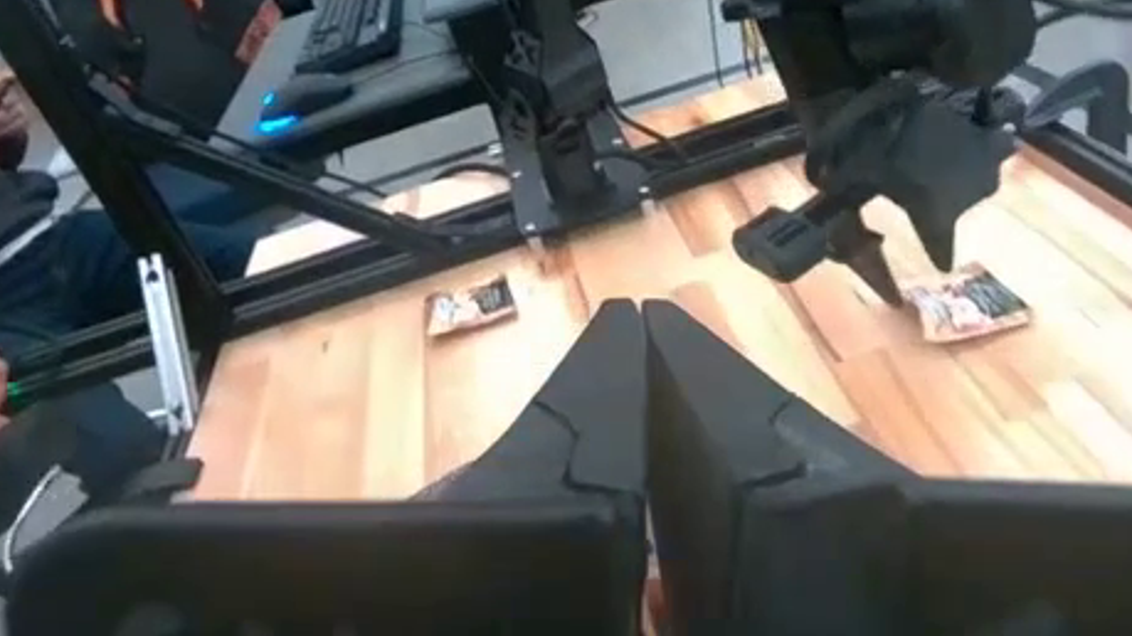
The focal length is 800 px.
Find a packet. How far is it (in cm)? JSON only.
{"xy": [967, 304], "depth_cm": 52.2}
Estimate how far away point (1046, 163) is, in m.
0.627
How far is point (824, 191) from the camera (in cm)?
45.2
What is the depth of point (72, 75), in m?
0.606
